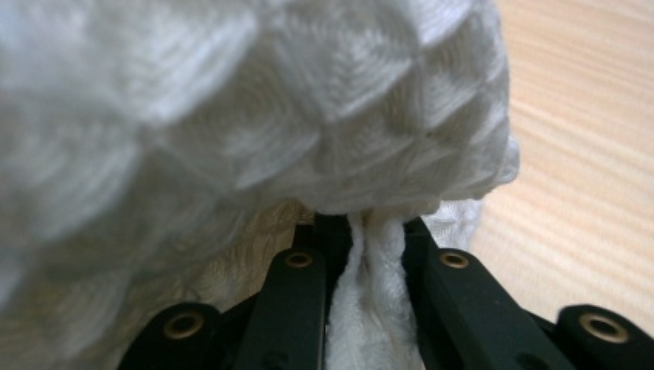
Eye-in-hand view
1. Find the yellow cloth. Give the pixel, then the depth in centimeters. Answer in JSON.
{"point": null, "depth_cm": null}
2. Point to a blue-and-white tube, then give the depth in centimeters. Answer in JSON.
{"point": null, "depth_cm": null}
